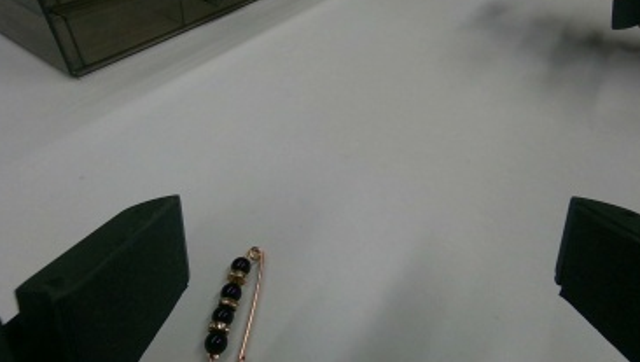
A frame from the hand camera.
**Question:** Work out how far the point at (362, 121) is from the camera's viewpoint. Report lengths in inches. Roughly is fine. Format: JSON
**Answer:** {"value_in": 9}

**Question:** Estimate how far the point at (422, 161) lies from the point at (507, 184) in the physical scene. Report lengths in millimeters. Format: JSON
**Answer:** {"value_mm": 48}

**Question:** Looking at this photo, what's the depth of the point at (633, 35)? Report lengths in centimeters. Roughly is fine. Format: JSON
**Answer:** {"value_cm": 36}

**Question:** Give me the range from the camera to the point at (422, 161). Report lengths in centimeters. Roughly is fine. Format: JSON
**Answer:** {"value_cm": 21}

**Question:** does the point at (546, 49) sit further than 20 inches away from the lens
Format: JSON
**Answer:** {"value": false}

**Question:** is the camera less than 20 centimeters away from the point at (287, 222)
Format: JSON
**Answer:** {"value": true}

